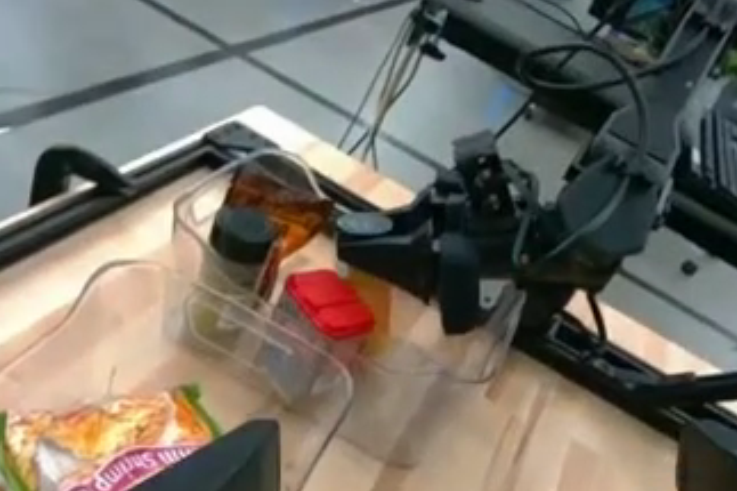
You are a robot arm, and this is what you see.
Depth-wise, along the approach, the black lid @ (240, 240) lies in front of the fingers by 400 millimeters.
To be in line with the black lid @ (240, 240), the fingertips should slide 133 millimeters to the left.
